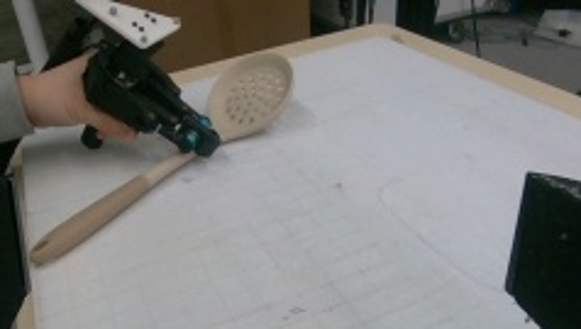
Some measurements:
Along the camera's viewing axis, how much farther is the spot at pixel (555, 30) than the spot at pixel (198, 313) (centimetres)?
The spot at pixel (555, 30) is farther from the camera than the spot at pixel (198, 313) by 268.0 cm.

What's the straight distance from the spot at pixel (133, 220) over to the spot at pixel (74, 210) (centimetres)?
The distance of the spot at pixel (133, 220) from the spot at pixel (74, 210) is about 6.1 cm.

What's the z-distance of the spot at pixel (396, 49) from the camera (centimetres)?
The camera's distance to the spot at pixel (396, 49) comes out to 72.9 cm.

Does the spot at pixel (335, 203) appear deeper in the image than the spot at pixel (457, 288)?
yep

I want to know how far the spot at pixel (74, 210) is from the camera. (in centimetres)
The distance from the camera to the spot at pixel (74, 210) is 44.5 cm.

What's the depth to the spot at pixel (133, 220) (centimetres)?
Measured from the camera, the spot at pixel (133, 220) is 42.9 cm away.

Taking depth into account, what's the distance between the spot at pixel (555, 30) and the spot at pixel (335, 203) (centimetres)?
The direct distance between the spot at pixel (555, 30) and the spot at pixel (335, 203) works out to 299.5 cm.

